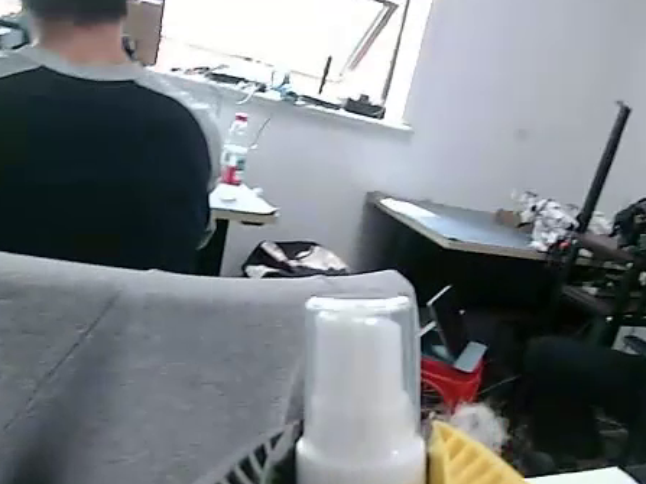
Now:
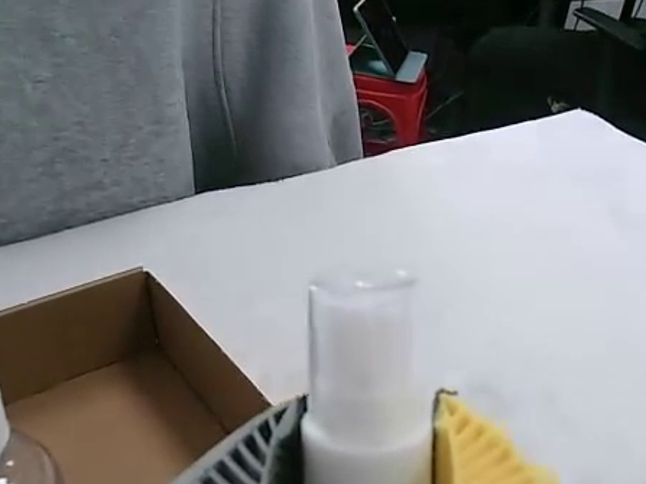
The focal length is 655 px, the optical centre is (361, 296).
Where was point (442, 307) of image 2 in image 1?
out of view
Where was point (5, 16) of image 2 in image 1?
[163, 361]
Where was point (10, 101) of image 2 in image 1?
[147, 423]
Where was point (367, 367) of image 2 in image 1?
moved
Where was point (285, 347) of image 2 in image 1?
out of view
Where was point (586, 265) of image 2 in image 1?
out of view
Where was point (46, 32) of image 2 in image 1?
[190, 374]
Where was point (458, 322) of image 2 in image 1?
out of view
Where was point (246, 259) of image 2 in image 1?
out of view
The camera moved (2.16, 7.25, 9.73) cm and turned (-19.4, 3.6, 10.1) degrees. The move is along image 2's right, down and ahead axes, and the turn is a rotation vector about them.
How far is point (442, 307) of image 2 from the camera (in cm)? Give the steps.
In image 1: out of view, so can't triangulate
Depth ≈ 36.1 cm
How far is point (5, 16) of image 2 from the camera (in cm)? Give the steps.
In image 1: (163, 361)
Lens distortion: small
With the camera's turn undone = (163, 361) rotated by (19.4, -3.6, -10.1) degrees = (109, 176)
Shift in y = 176 - 16 = 160 px
Pixels from centre = 176 - 296 = -120 px
Depth = (focal length · move down - pixels from centre · move ahead) / shift = (655 · 7.25 - (-120) · 9.73) / 160 = (4748.75 - (-1167.6)) / 160 = 5916.35 / 160 = 37.0 cm
